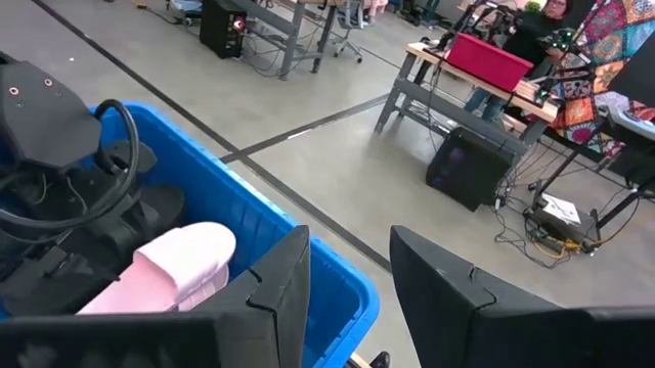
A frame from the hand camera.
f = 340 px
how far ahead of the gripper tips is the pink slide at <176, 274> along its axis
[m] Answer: Looks like 0.294m.
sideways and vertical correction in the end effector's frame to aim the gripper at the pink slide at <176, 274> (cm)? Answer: The gripper should go 22.0cm left and 23.1cm down.
